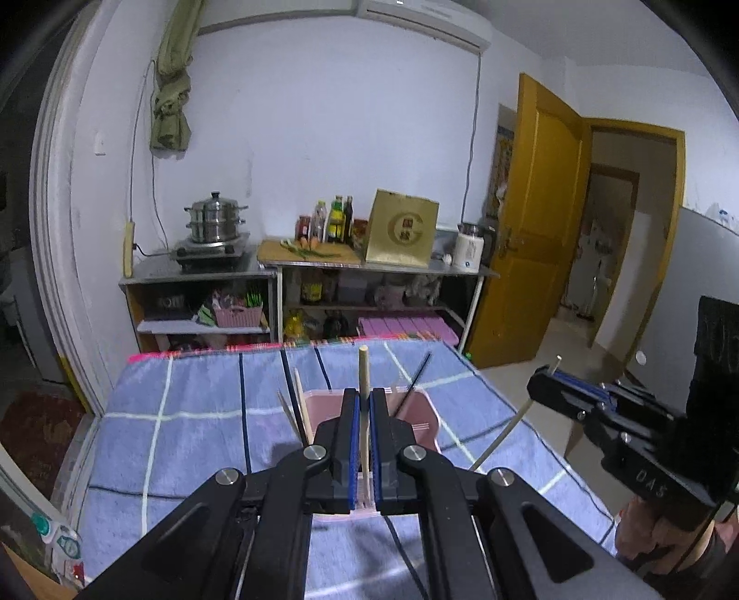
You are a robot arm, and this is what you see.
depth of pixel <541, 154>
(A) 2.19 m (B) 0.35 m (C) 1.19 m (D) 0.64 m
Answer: (C) 1.19 m
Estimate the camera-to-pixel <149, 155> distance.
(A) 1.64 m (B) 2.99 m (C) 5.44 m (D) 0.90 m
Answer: (D) 0.90 m
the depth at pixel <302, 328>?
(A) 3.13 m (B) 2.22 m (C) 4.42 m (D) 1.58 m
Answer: (D) 1.58 m
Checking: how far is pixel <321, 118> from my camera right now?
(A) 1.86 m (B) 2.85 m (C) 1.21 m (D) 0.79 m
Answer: (C) 1.21 m
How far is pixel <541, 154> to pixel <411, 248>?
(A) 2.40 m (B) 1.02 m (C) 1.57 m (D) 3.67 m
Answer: (B) 1.02 m
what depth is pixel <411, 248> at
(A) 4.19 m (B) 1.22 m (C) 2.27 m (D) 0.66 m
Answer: (B) 1.22 m
